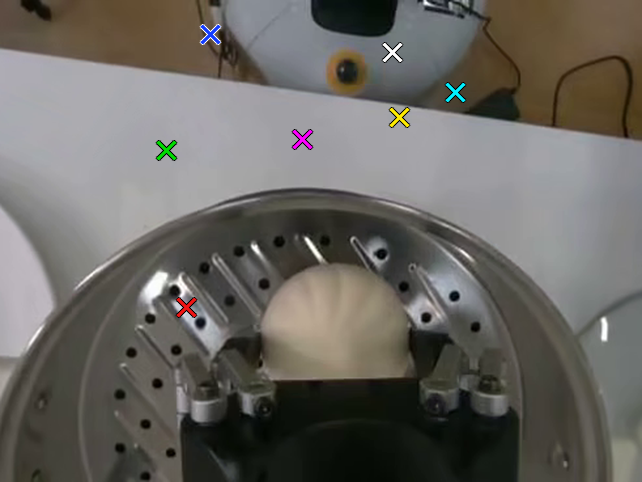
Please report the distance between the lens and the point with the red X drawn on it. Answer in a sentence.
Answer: It's roughly 26.3 centimetres from the lens.
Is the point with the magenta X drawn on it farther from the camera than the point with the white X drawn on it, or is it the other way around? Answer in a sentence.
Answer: Farther: the point with the white X drawn on it
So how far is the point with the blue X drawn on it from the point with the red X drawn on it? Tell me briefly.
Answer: Straight line: 103.1 centimetres.
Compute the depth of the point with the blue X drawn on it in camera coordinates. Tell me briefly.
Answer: Close to 110.3 centimetres.
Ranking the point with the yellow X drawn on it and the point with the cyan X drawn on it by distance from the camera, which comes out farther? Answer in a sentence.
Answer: Farther: the point with the cyan X drawn on it
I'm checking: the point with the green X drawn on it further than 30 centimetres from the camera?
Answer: yes
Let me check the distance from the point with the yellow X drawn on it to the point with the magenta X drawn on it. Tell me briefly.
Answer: Somewhere around 9.4 centimetres.
